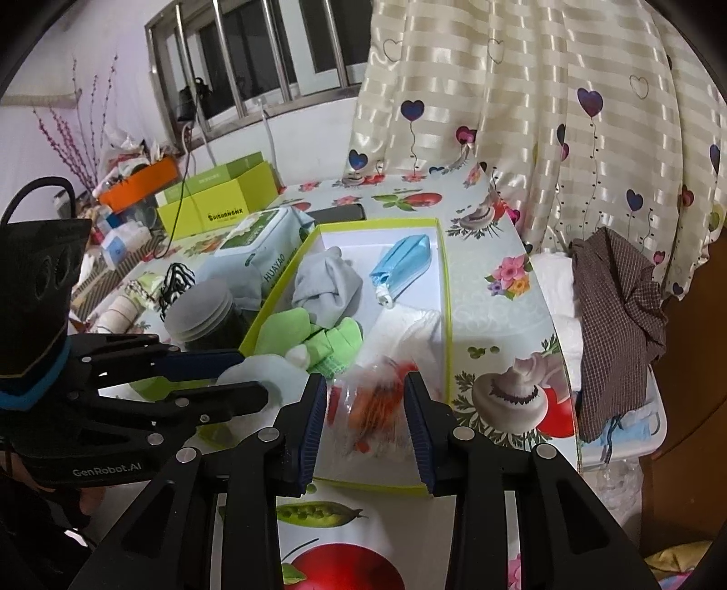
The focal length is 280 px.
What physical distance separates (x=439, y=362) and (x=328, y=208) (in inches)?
14.24

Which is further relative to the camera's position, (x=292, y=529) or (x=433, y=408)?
(x=292, y=529)

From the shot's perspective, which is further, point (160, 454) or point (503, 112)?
point (503, 112)

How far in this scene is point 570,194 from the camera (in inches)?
17.97

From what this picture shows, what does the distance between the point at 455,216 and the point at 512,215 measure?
0.266 meters

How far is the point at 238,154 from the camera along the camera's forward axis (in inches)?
23.62

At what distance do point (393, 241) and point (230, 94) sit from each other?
687 millimetres

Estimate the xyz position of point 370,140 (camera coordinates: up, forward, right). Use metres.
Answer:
(0.344, 0.498, 0.017)

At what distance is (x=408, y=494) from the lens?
0.135 meters

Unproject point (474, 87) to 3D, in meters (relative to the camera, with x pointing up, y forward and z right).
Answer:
(0.395, 0.353, 0.199)

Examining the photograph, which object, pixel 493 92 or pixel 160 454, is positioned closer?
pixel 160 454

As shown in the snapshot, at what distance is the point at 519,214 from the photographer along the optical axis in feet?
1.708

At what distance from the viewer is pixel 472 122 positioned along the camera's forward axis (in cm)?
41.5

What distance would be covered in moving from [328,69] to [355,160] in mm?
267

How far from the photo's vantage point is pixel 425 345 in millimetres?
190

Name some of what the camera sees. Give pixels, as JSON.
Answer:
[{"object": "checked brown cloth", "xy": [614, 318]}, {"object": "blurred clear bag", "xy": [377, 400]}]

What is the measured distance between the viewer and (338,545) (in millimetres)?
116

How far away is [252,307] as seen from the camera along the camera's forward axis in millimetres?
253
